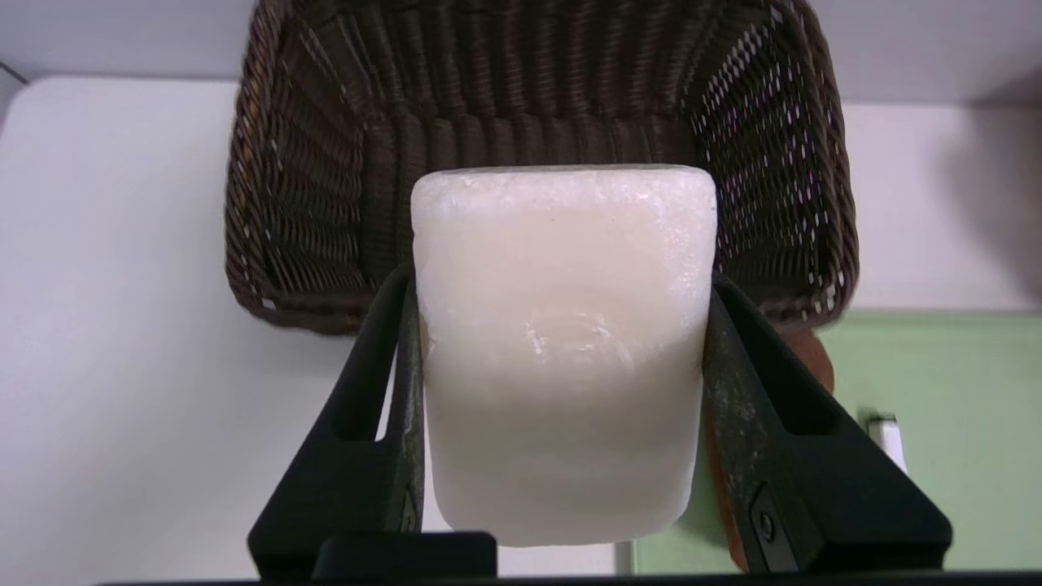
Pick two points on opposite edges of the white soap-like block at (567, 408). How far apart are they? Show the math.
Actual size ≈ 8.9 cm
Endpoints: (562, 166), (571, 543)
Size in pixels = √((571 − 562)² + (543 − 166)²) = 377 px
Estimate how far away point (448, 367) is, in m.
0.117
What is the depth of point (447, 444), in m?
0.123
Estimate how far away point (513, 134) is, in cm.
36.8
